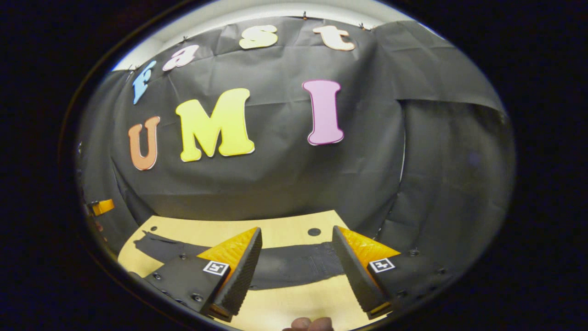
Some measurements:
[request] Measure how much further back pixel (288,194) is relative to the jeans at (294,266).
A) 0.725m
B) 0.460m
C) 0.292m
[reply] C
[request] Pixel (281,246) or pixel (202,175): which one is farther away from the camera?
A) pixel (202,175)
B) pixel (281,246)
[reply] A
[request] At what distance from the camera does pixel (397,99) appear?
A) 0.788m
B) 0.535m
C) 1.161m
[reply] B
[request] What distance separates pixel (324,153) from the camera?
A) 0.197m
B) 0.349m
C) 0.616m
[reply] C
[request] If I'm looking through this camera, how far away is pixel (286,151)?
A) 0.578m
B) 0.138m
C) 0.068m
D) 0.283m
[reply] A
